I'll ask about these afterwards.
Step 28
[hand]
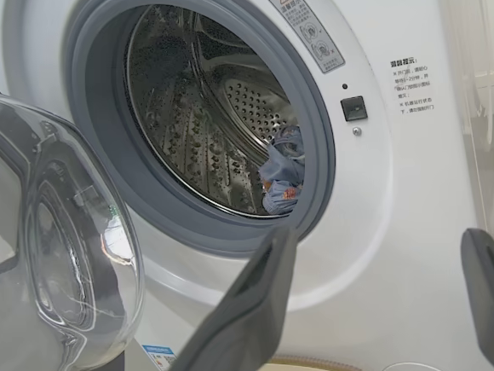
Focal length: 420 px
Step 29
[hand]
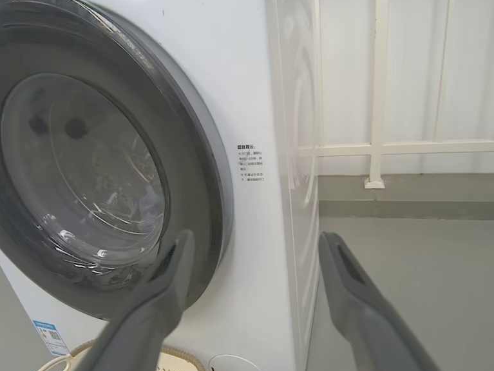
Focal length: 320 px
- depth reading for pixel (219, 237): 377 mm
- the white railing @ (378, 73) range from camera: 992 mm
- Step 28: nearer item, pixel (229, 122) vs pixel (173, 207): pixel (173, 207)
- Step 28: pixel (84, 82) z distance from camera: 529 mm
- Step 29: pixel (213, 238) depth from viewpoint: 378 mm
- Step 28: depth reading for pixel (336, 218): 446 mm
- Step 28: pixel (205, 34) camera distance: 760 mm
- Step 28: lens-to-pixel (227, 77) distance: 795 mm
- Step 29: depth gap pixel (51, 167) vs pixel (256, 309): 85 mm
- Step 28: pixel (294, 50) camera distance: 380 mm
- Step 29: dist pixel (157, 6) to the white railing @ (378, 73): 849 mm
